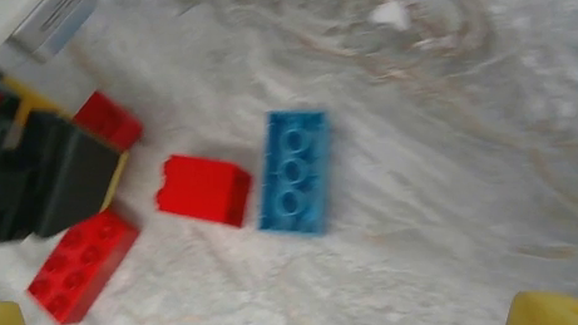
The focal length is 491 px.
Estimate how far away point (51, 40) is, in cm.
21.8
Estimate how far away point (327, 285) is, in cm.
25.2
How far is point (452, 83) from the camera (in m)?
0.263
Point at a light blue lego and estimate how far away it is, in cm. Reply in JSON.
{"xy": [296, 170], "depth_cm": 25.3}
